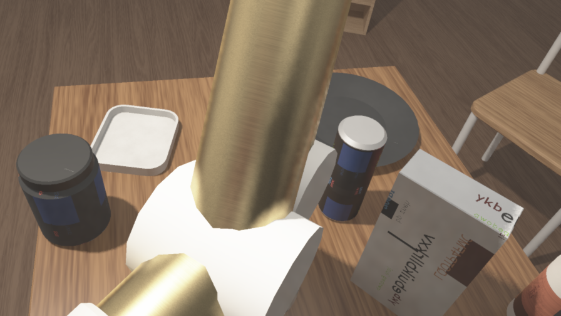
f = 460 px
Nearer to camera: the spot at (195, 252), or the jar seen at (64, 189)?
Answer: spot at (195, 252)
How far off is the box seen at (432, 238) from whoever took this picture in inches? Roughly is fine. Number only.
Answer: 16
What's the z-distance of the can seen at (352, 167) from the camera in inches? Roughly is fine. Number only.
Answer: 19
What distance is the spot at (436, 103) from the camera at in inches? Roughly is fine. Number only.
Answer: 87
